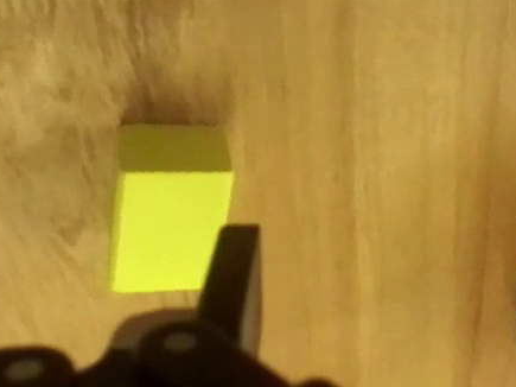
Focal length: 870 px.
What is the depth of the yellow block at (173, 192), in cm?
22.3
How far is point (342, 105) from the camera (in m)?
0.251
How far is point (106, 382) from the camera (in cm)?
11.4
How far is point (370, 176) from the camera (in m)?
0.266
